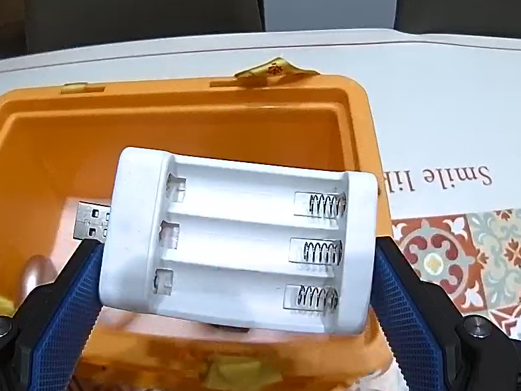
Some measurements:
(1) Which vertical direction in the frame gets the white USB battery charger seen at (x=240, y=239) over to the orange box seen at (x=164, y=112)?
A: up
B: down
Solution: A
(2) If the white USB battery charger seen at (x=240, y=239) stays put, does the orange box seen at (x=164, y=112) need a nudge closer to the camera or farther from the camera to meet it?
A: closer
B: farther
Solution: A
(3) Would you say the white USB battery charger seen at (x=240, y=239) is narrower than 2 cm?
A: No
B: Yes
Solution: A
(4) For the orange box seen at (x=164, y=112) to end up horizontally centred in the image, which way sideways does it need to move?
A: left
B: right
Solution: B
